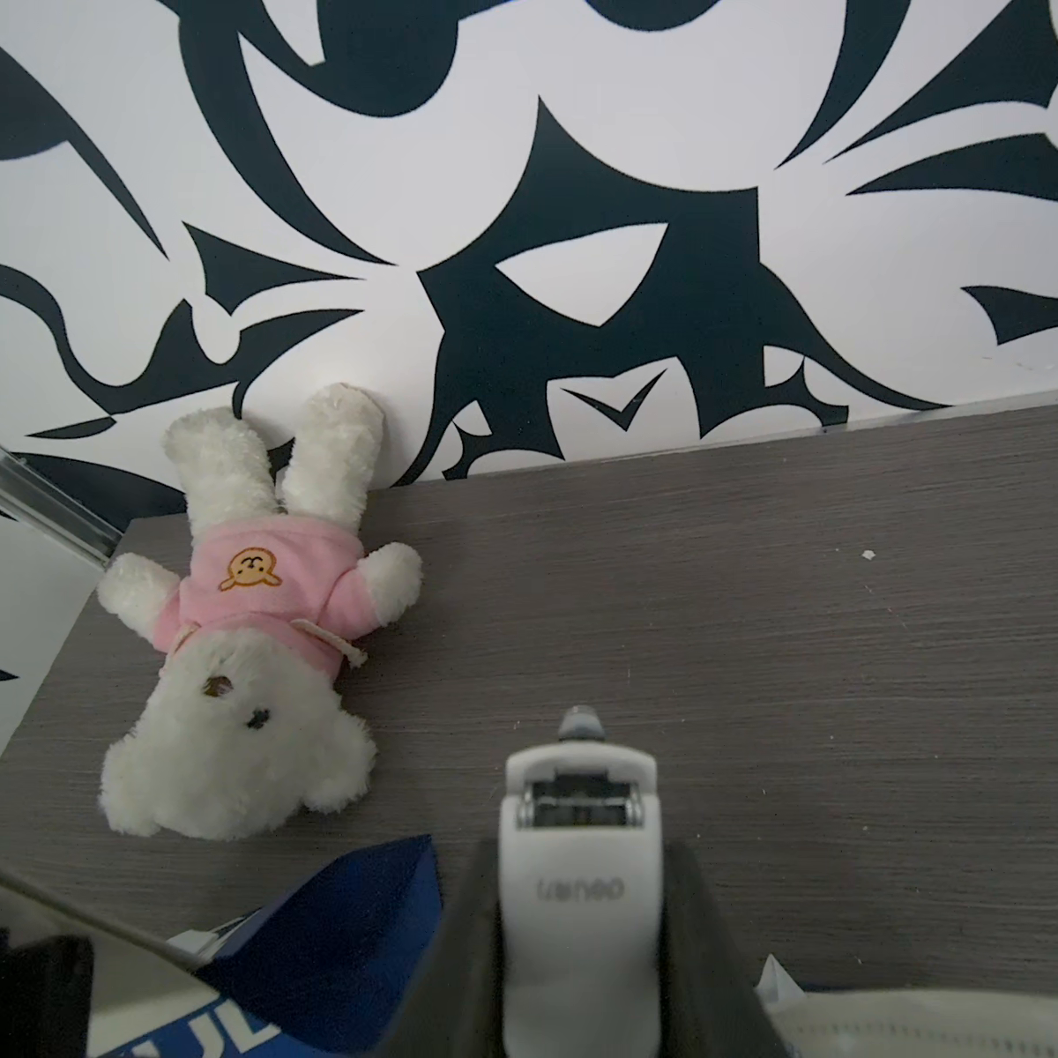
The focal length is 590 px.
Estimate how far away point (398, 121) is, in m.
0.338
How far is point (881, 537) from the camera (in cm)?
41.0
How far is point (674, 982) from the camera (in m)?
0.072
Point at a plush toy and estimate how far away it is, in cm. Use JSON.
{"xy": [244, 743], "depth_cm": 35.0}
